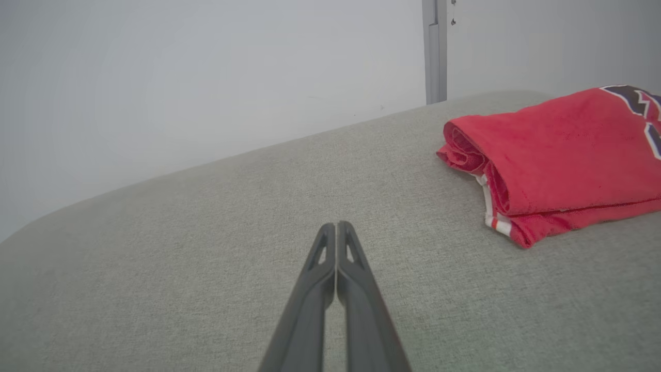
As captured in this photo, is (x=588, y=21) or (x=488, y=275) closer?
(x=488, y=275)

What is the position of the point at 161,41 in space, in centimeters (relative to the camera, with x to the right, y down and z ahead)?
(-34.2, -29.5, 49.9)

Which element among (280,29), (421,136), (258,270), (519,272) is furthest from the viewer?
(280,29)

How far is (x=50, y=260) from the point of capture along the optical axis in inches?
13.24

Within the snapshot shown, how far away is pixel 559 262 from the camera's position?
166 millimetres

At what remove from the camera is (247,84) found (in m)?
0.571

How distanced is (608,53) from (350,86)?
70.6 cm

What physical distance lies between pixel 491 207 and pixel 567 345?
0.103 m

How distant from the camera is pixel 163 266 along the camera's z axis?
0.256m

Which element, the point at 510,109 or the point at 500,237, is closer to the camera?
the point at 500,237

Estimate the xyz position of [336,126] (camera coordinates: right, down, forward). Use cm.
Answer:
(1.8, -15.2, 64.1)

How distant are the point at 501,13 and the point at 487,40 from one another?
5.9 cm

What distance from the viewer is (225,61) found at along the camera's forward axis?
0.538 m

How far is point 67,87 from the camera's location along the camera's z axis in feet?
1.739

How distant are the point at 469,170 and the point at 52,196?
1.017m

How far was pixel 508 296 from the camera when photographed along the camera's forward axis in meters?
0.160

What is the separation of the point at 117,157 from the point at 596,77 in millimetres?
1306

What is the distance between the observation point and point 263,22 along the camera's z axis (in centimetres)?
50.3

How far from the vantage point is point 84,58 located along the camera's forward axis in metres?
0.498

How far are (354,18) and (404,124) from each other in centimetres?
29.6

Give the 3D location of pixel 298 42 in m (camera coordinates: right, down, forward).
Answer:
(-0.066, -0.306, 0.531)

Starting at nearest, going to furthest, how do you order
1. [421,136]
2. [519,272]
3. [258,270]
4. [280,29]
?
[519,272] → [258,270] → [421,136] → [280,29]

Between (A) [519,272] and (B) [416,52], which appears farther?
(B) [416,52]
